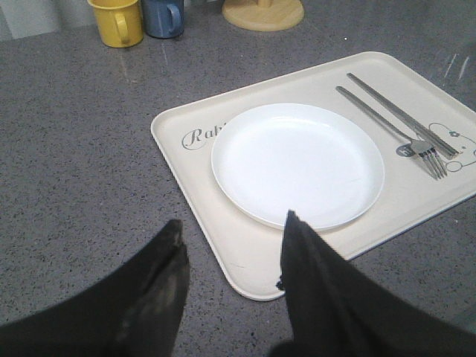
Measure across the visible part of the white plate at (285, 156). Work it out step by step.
True size ~ 18.3 cm
Edges: (212, 164), (383, 167)
Apparent size = sqrt((383 - 212)**2 + (167 - 164)**2) = 171 px
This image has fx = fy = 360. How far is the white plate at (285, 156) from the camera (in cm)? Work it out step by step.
Depth = focal length * true size / apparent size = 360 * 18.3 / 171 = 38.5 cm
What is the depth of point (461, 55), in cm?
57.6
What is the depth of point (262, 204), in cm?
36.8
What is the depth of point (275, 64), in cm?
55.4
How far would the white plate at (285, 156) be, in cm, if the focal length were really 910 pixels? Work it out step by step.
Depth = focal length * true size / apparent size = 910 * 18.3 / 171 = 97.4 cm
